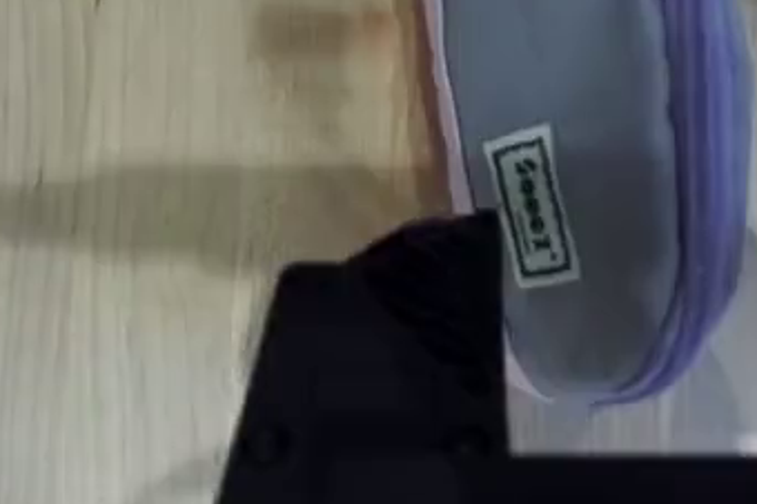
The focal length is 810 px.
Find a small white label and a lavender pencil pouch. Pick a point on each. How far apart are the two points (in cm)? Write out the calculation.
Small white label: pixel (533, 208), depth: about 20.7 cm
Lavender pencil pouch: pixel (577, 52), depth: about 19.7 cm
Difference across the image: about 4.0 cm
Depth difference = 20.7 - 19.7 = 1.0 cm
Straight-line distance = sqrt(difference across the image^2 + depth difference^2) = sqrt(4.0^2 + 1.0^2) = 4.1 cm
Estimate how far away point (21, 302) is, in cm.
23.3
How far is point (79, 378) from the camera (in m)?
0.234
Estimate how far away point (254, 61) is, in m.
0.255
